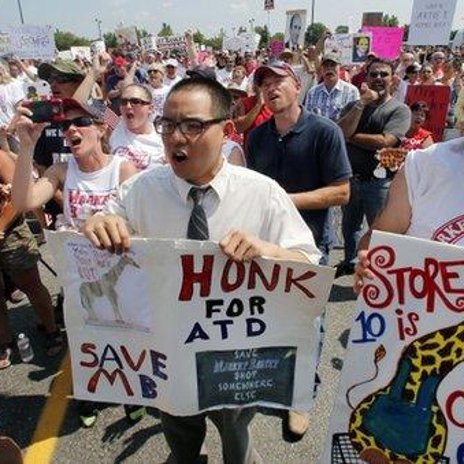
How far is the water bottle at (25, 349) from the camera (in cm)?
376.2
